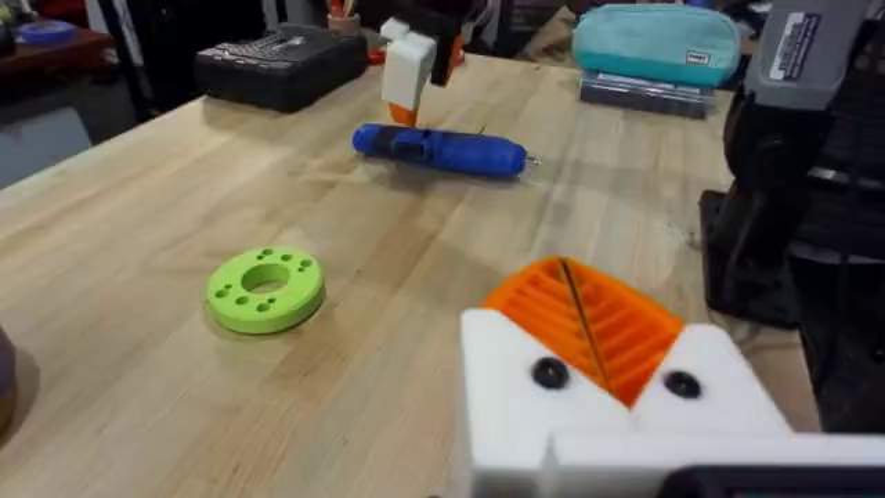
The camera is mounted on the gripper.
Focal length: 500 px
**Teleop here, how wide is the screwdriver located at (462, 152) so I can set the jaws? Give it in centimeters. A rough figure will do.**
About 4 cm.

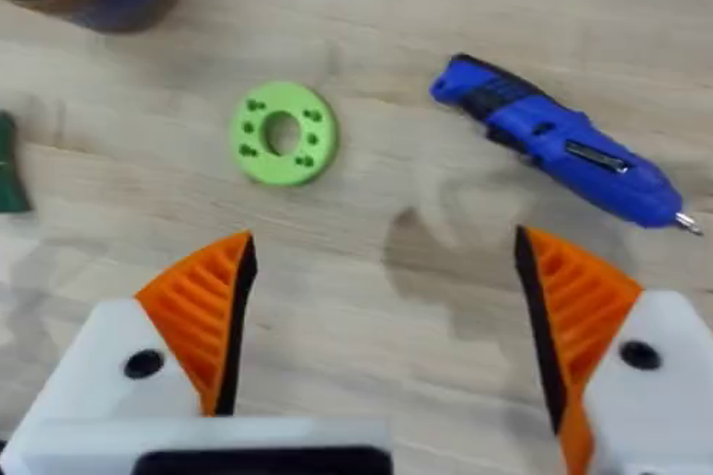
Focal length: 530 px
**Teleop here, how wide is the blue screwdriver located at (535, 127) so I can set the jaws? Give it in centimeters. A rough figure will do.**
About 5 cm.

